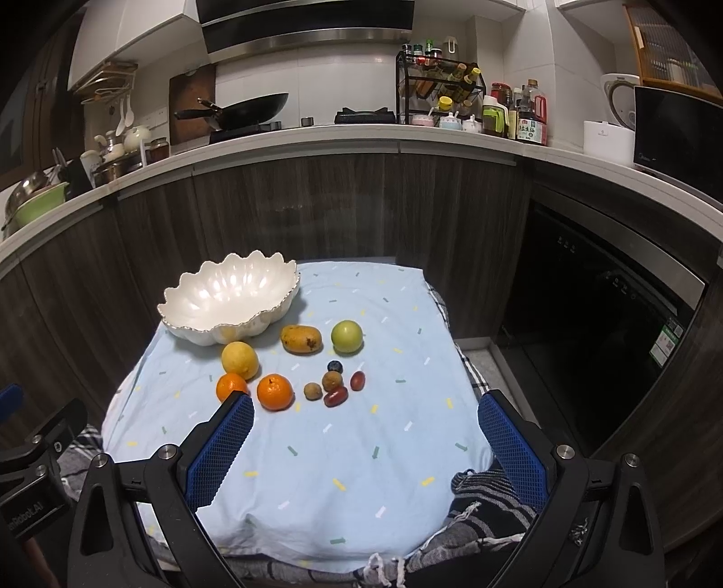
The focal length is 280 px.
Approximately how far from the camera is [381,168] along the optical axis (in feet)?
2.170

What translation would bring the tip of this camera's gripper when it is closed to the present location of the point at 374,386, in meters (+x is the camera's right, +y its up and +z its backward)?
(0.011, -0.061, -0.231)

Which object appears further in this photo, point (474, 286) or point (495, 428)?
point (474, 286)

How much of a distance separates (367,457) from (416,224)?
64.7 centimetres

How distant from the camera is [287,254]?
2.591 feet

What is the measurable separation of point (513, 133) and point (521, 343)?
746mm

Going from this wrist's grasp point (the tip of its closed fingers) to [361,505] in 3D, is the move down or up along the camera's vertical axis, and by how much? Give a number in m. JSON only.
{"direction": "down", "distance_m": 0.153}

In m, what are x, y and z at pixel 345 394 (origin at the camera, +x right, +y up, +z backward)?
(-0.025, -0.103, -0.340)

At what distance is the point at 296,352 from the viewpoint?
0.409 metres

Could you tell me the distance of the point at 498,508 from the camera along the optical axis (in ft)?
0.535

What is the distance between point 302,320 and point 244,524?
34.8cm

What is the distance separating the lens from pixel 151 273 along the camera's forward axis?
2.536 ft

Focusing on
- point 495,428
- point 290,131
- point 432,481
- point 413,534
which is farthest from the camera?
point 290,131

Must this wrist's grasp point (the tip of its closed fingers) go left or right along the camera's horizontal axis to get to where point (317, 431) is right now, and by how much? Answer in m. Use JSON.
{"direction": "left", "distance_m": 0.058}

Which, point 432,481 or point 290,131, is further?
point 290,131

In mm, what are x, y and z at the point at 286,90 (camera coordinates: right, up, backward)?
(-349, 979, -906)

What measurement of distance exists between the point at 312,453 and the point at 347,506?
2.93 inches

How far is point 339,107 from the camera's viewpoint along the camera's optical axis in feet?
3.230

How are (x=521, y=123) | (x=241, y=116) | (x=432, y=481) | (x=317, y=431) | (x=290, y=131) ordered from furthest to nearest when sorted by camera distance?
(x=241, y=116) → (x=521, y=123) → (x=290, y=131) → (x=317, y=431) → (x=432, y=481)

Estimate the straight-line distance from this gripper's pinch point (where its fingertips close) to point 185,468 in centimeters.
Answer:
8.9

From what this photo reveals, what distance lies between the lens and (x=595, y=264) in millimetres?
449

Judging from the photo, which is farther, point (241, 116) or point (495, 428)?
point (241, 116)

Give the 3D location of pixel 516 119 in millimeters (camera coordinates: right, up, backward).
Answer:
(533, 678, -701)

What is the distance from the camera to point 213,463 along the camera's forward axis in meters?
0.070

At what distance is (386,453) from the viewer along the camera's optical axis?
0.276 metres

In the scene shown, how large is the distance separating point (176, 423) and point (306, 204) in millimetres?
615

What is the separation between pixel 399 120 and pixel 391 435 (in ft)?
3.483
